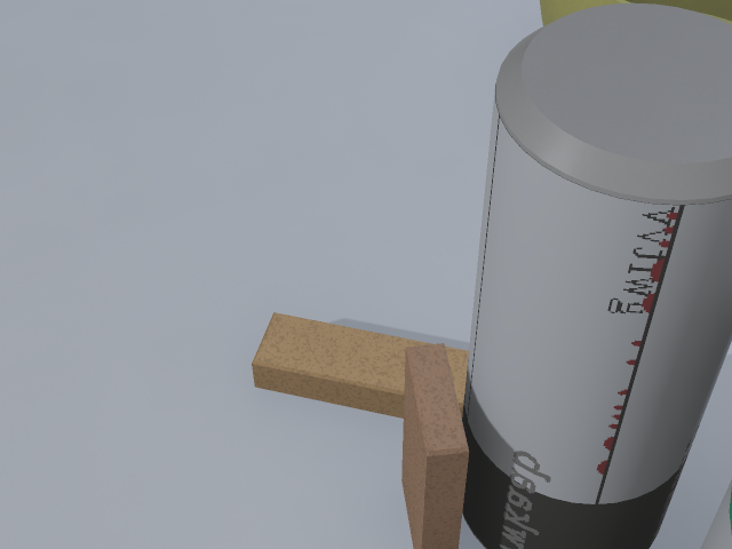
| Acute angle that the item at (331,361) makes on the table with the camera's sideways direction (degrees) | 15° |
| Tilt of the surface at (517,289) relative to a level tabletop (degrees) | 90° |
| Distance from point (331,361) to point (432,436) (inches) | 3.0 inches |
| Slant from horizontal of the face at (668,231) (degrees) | 90° |
